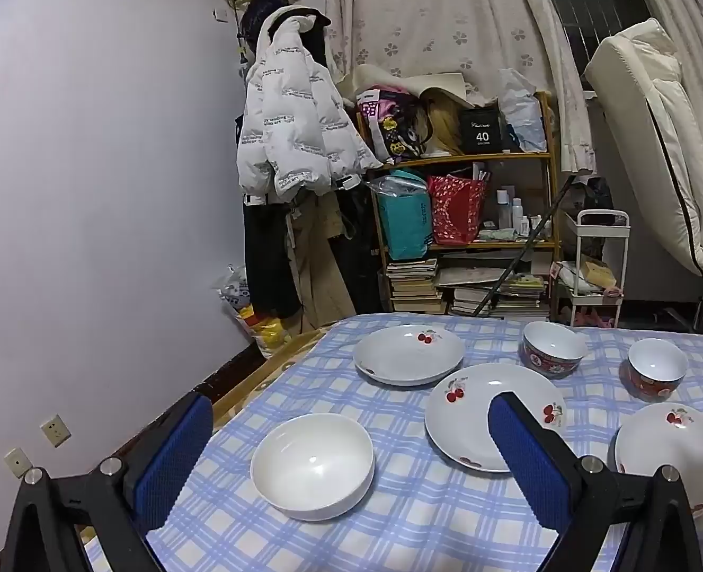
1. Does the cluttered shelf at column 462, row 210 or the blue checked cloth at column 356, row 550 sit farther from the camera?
The cluttered shelf.
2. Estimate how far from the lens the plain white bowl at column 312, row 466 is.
Around 358 mm.
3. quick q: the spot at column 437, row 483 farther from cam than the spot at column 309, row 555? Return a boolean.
True
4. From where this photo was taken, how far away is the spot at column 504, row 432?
Around 88 mm.
